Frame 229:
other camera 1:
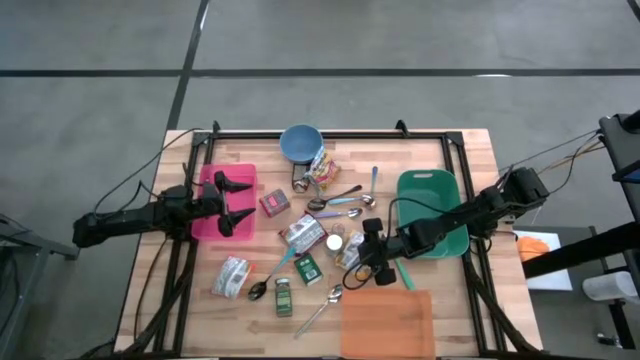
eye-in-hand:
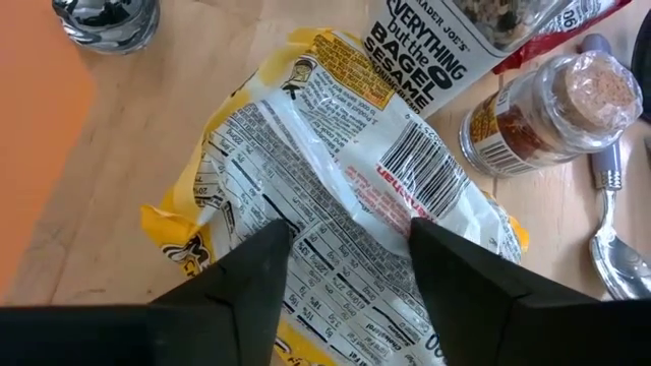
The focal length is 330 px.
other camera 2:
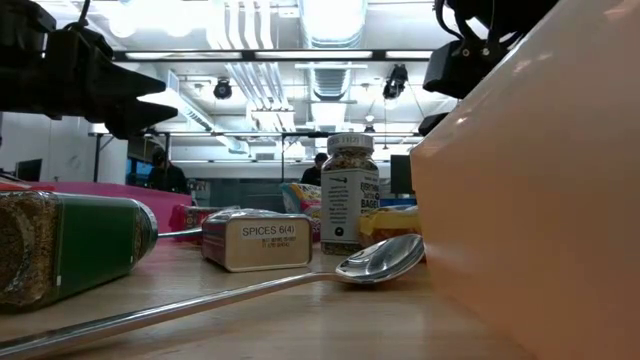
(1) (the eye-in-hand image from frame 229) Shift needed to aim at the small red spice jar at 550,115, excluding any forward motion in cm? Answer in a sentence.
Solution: The gripper is lined up with the small red spice jar at 550,115 once it moves 6.8 centimetres right and 3.7 centimetres up.
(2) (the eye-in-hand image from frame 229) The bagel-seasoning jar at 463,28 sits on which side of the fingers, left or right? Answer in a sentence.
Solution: In the photo, the bagel-seasoning jar at 463,28 is found to the right of the gripper.
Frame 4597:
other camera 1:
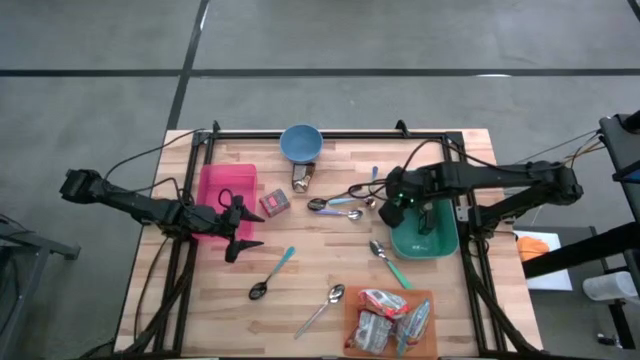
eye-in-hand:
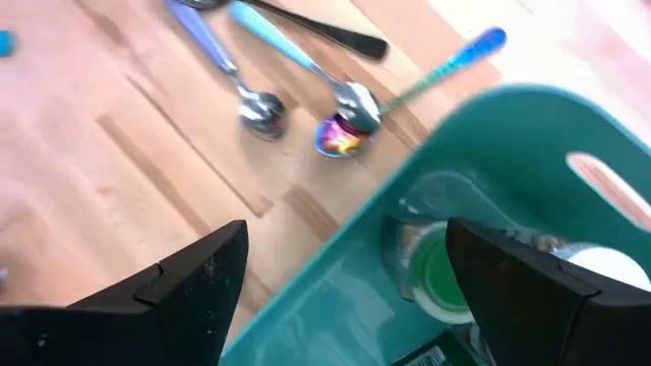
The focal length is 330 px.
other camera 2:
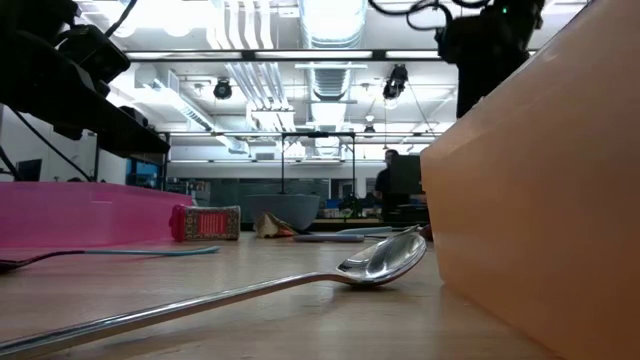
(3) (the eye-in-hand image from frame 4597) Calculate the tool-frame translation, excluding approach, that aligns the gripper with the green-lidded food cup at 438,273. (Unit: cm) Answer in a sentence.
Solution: Aligning the claw with the green-lidded food cup at 438,273 in the gripper's frame takes 4.2 centimetres right and 3.7 centimetres down.
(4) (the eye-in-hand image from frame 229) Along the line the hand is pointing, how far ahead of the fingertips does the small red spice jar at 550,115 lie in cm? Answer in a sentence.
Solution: For the fingertips to be even with the small red spice jar at 550,115, the arm must advance 1.9 centimetres.
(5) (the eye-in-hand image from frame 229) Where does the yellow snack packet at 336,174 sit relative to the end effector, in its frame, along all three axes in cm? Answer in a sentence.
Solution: For the tool tip to get to the yellow snack packet at 336,174, move it 0.7 centimetres left, 2.1 centimetres up and 0.2 centimetres forward.
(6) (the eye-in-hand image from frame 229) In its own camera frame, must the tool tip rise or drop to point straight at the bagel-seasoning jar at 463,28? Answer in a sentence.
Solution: To line up on the bagel-seasoning jar at 463,28, the camera view shows the gripper should go up.
